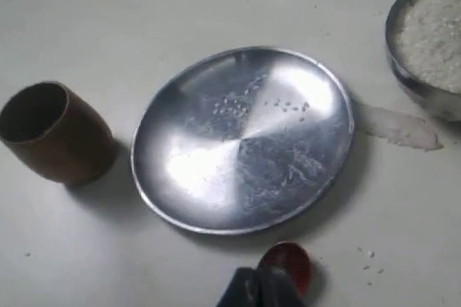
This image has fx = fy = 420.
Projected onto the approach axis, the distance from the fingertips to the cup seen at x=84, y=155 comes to 24.4 cm.
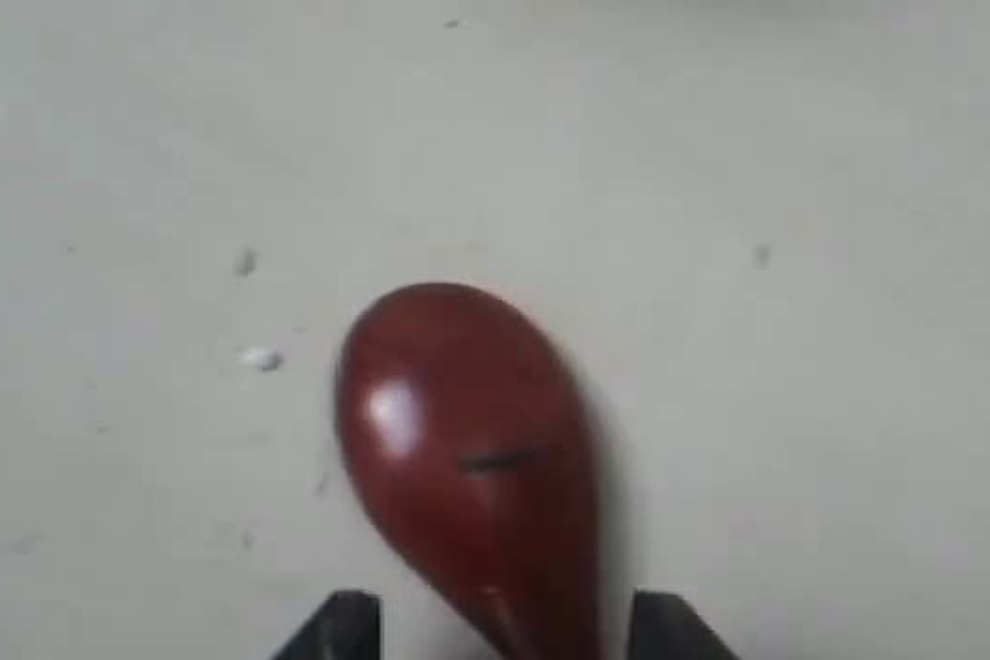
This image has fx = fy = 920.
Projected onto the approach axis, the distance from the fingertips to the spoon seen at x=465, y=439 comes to 2.5 cm.
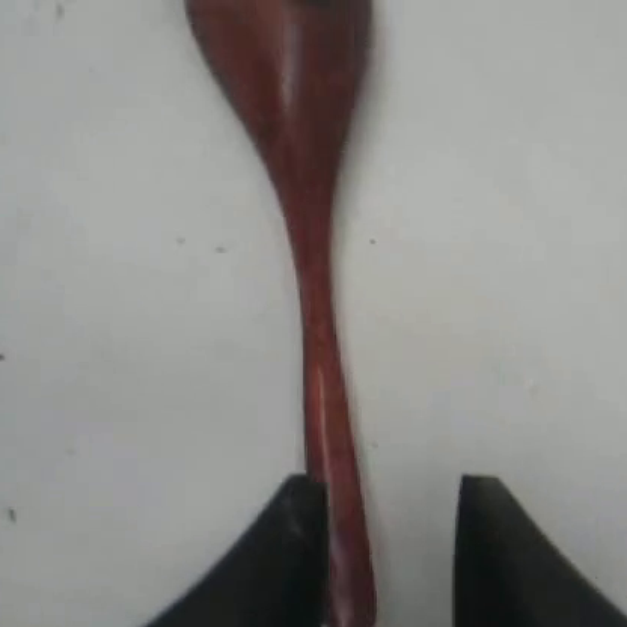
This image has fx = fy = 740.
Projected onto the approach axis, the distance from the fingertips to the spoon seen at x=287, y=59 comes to 4.4 cm.
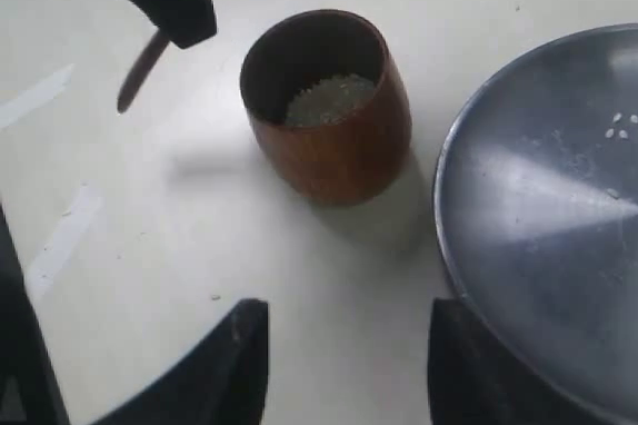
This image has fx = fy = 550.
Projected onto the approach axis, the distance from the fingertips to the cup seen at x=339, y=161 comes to 12.3 cm.
